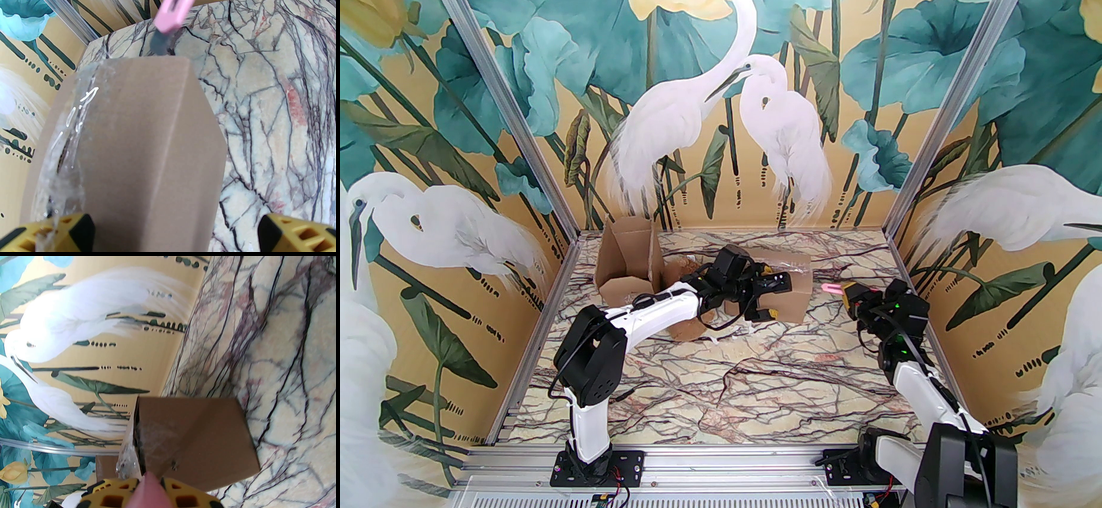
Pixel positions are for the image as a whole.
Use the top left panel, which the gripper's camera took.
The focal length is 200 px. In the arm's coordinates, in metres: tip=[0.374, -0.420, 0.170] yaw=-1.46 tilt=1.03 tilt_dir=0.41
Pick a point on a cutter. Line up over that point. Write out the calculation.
Cutter: at (179, 5)
Where the gripper would land: (223, 220)
Offset right in the image ≈ 0.021 m (measured parallel to the ground, though from here the point appears left of the landing spot)
Offset up in the image ≈ 0.135 m
Image right, in the arm's axes = (cos(yaw), sin(yaw)) = (cos(-1.46), sin(-1.46)) = (0.111, -0.994)
Image up, in the arm's axes = (-sin(yaw), cos(yaw)) = (0.994, 0.111)
Move = offset right · image right + offset up · image up = 0.021 · (0.111, -0.994) + 0.135 · (0.994, 0.111) = (0.137, -0.006) m
Goal = tip + move = (0.374, -0.420) + (0.137, -0.006) = (0.511, -0.426) m
Length of the move = √(0.137² + (-0.006)²) = 0.137 m
Lined up to begin with (within 0.02 m)? 0.137 ≥ 0.02, so no
